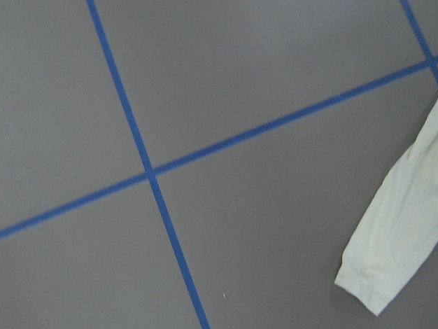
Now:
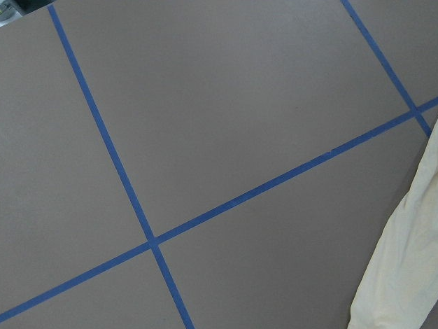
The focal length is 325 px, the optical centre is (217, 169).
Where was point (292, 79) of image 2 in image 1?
[307, 18]
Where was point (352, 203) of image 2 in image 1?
[356, 150]
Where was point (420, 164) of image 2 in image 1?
[429, 115]
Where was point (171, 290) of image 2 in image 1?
[166, 221]
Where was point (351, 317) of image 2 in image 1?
[343, 263]
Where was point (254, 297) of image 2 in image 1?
[247, 235]
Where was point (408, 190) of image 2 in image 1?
[414, 141]
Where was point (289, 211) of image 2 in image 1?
[291, 153]
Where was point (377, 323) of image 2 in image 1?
[367, 268]
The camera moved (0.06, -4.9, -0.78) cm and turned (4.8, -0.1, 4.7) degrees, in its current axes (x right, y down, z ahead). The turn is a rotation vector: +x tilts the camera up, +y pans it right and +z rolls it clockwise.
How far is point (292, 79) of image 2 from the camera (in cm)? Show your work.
In image 1: (307, 18)
Lens distortion: small
Corrected for the turn = (307, 18) rotated by (-4.8, 0.1, -4.7) degrees = (293, 43)
Parallax in y = 43 - 79 = -36 px
Pixels from centre = 43 - 169 = -126 px
Depth = (focal length * move down - pixels from centre * move ahead) / parallax = (325 * (-4.9) - (-126) * (-0.78)) / (-36) = (-1592.5 - 98.28) / (-36) = -1690.78 / (-36) = 47.0 cm
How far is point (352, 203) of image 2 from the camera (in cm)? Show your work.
In image 1: (356, 150)
Lens distortion: small
Corrected for the turn = (356, 150) rotated by (-4.8, 0.1, -4.7) degrees = (355, 166)
Parallax in y = 166 - 203 = -37 px
Pixels from centre = 166 - 169 = -3 px
Depth = (focal length * move down - pixels from centre * move ahead) / parallax = (325 * (-4.9) - (-3) * (-0.78)) / (-37) = (-1592.5 - 2.34) / (-37) = -1594.84 / (-37) = 43.1 cm
